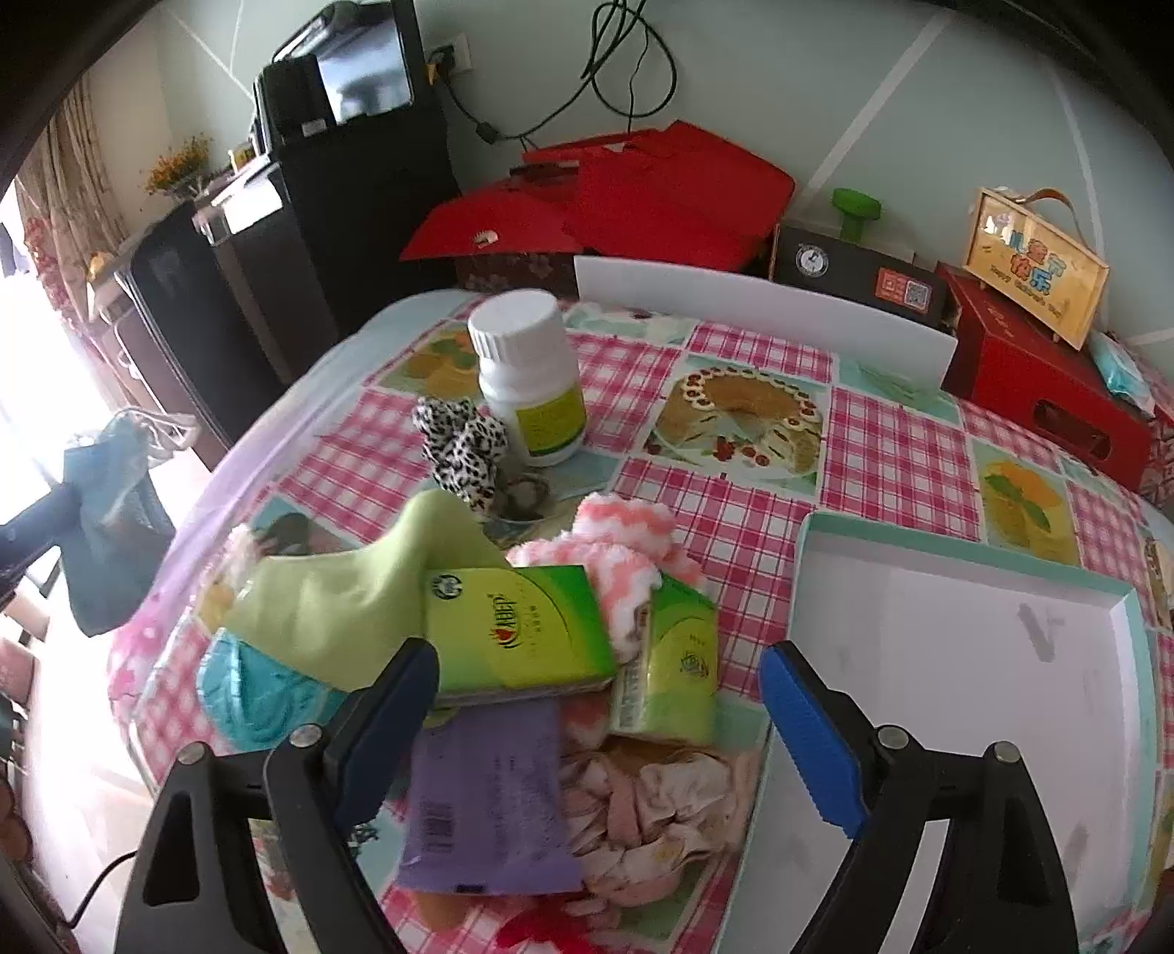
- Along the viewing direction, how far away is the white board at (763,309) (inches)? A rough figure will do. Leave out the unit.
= 15
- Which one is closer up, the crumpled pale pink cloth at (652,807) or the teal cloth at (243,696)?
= teal cloth
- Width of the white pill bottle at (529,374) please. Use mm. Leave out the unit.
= 56
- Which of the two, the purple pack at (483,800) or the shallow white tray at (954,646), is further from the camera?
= shallow white tray
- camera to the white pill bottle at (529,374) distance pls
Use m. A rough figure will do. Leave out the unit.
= 0.23
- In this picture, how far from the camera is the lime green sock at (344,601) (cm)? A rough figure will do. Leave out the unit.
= 13
